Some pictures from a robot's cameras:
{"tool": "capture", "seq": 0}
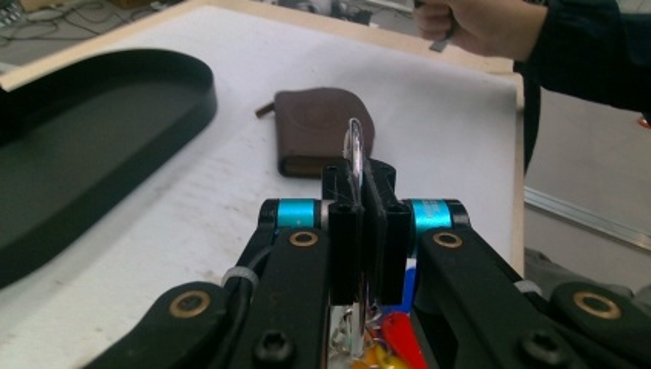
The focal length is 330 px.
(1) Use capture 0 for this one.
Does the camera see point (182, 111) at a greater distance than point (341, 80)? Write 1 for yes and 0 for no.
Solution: 0
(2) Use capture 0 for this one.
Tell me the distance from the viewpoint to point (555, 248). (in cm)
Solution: The distance between the lens and point (555, 248) is 104.4 centimeters.
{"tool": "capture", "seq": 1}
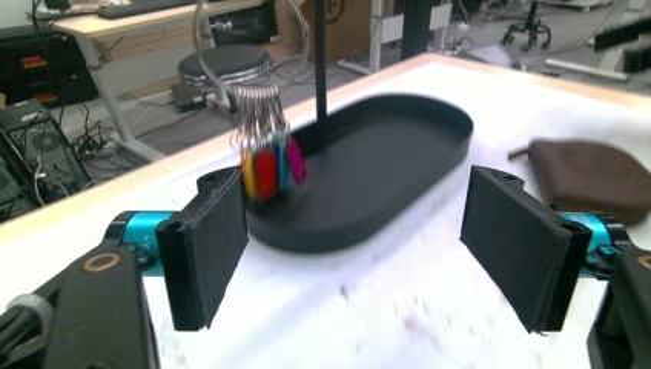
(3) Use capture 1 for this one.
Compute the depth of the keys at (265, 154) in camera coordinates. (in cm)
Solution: The estimated depth of the keys at (265, 154) from the camera is 29.3 centimeters.
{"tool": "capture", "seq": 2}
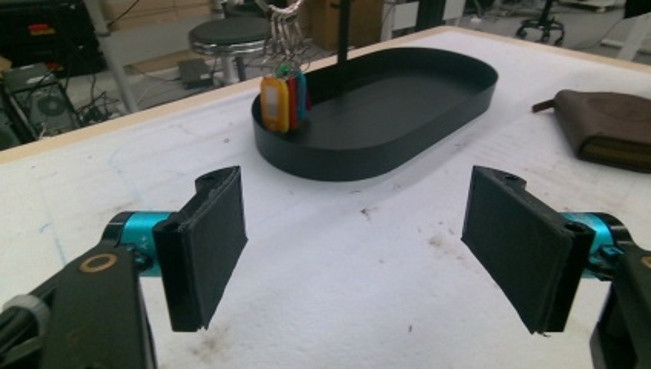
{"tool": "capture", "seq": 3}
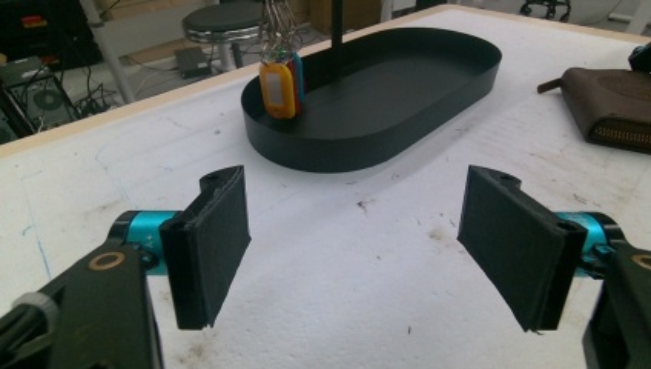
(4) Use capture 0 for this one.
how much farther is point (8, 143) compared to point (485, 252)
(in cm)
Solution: Seen from the camera, point (8, 143) lies further off than point (485, 252) by about 21.8 centimeters.
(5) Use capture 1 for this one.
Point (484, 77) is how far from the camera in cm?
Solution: The distance from the camera to point (484, 77) is 56.9 centimeters.
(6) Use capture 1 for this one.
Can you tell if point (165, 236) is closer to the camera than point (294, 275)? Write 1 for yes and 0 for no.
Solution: 1
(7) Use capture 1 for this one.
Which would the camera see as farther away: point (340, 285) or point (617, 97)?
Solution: Given point (340, 285) and point (617, 97), the farther one from the lens is point (617, 97).
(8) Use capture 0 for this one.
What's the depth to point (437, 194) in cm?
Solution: Point (437, 194) appears at a camera distance of 28.0 centimeters.
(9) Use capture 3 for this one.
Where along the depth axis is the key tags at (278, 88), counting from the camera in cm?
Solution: The depth at the key tags at (278, 88) is 27.5 centimeters.
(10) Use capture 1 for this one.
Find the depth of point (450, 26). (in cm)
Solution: From where the picture was taken, point (450, 26) is about 325.0 centimeters away.
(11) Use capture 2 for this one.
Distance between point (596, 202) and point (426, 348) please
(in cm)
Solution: The direct distance between point (596, 202) and point (426, 348) works out to 18.4 centimeters.
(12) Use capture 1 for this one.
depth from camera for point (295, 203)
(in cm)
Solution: The distance between the lens and point (295, 203) is 32.5 centimeters.
